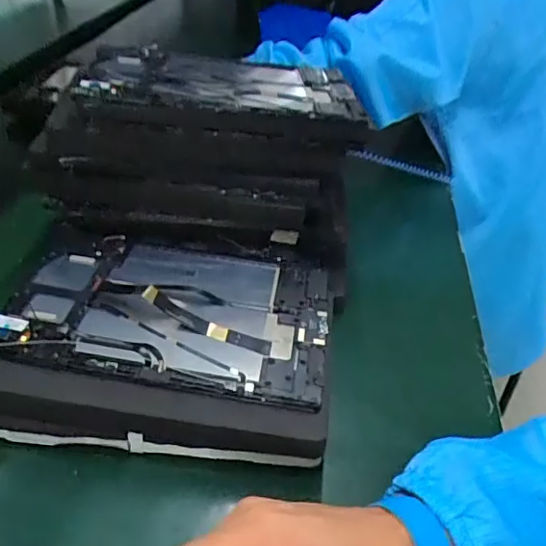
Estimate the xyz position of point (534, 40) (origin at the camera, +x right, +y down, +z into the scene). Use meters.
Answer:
(0.340, -0.302, 0.711)

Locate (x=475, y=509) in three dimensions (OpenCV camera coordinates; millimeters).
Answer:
(109, 128, 296)

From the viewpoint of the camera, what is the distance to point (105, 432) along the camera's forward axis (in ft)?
1.215

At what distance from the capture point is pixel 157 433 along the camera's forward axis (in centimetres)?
36.6

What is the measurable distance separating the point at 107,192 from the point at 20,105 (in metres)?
0.401

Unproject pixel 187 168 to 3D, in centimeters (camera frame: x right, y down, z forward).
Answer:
(-7.1, -8.6, 45.1)

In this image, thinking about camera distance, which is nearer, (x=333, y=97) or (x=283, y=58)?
(x=333, y=97)

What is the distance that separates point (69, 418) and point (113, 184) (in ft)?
0.642

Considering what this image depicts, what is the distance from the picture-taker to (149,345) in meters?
0.392

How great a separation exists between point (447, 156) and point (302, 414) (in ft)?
1.669

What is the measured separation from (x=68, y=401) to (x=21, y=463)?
2.48 inches

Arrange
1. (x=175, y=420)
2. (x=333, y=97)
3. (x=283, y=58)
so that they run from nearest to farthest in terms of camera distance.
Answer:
(x=175, y=420) → (x=333, y=97) → (x=283, y=58)

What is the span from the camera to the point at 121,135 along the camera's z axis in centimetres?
43.4

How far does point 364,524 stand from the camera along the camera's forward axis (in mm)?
286

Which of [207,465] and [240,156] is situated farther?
[240,156]

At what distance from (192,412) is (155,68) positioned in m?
0.309

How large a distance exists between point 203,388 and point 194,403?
0.012m

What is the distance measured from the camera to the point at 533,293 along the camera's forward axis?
0.890m

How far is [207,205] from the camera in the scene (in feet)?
1.549

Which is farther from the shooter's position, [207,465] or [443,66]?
[443,66]

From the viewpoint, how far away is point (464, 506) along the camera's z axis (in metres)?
0.299

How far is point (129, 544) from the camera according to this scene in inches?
13.22

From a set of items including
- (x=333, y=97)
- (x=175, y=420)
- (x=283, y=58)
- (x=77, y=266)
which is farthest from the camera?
(x=283, y=58)
